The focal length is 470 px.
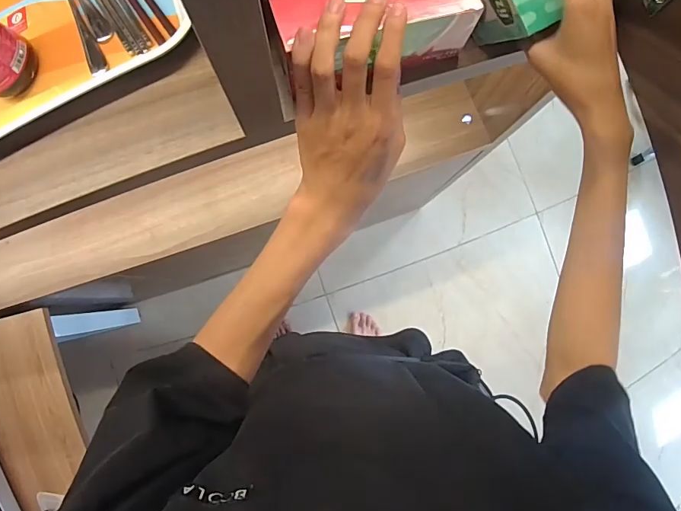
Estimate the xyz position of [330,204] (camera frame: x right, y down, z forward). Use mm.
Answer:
(-8, -38, 349)

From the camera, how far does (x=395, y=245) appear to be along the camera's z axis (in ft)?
5.110

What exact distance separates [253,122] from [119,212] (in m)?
0.538

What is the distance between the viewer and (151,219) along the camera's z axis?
2.546 ft

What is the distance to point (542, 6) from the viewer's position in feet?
0.957

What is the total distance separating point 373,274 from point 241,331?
1163 mm

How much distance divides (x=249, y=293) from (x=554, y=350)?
0.275 metres

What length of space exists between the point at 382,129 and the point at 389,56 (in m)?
0.050

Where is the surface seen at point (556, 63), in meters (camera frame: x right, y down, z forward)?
(0.160, -0.134, 0.294)

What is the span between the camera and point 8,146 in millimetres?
342

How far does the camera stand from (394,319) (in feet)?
5.113

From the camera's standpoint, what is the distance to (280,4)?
280 millimetres

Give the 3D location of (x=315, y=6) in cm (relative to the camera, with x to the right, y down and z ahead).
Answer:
(-1.6, -16.5, 28.1)

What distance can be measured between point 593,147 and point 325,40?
0.695 feet

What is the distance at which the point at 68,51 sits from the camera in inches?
13.53

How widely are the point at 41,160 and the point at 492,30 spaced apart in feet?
1.315

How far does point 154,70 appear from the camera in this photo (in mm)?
349

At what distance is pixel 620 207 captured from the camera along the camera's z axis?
1.074 ft
